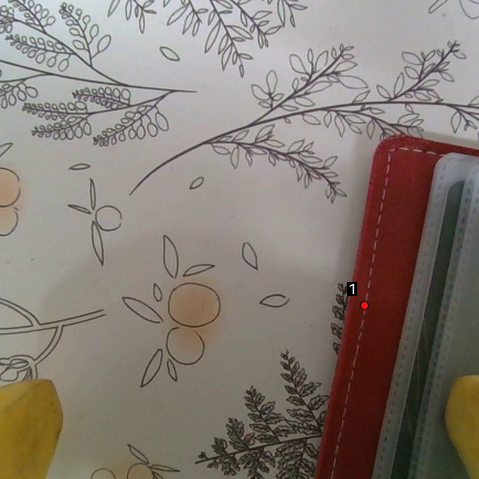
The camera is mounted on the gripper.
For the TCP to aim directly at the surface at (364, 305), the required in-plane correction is 2.1 centimeters to the right and 1.6 centimeters up.
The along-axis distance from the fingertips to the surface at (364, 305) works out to 1.2 centimeters.
